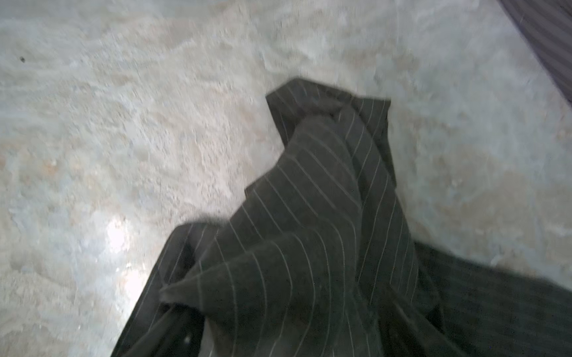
Find the real distance, not the image one, between the spot at (88,111) and the spot at (166,221). Reply in plain English. 5.0 in
Find the real distance, not the image one, between the spot at (382,58) and the spot at (103,317). Reply in plain English. 14.6 in
Find the real distance, not the image one, between the spot at (180,43) and the spot at (202,313). Reply in plain English. 10.0 in
What is the depth value of the spot at (202,313)? Reply in plain English. 3.2 in.
distance from camera to the spot at (382,58)? Reply in plain English. 10.4 in.
What's the range from the camera to the spot at (88,111)? Reply in plain English. The camera is 8.5 in from the spot at (88,111).
